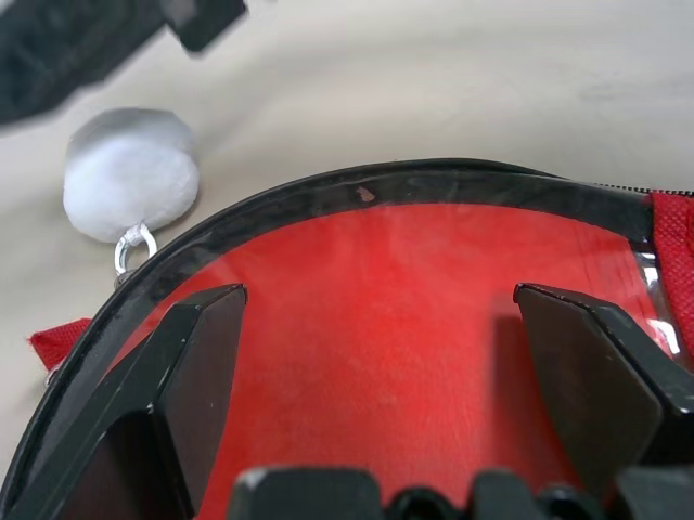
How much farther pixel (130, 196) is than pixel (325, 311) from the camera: four centimetres.
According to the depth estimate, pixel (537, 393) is ten centimetres from the camera.
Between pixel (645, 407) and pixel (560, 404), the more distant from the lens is pixel (560, 404).
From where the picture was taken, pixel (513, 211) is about thirteen centimetres away.
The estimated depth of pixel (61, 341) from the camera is fourteen centimetres.
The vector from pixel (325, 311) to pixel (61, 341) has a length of nine centimetres.
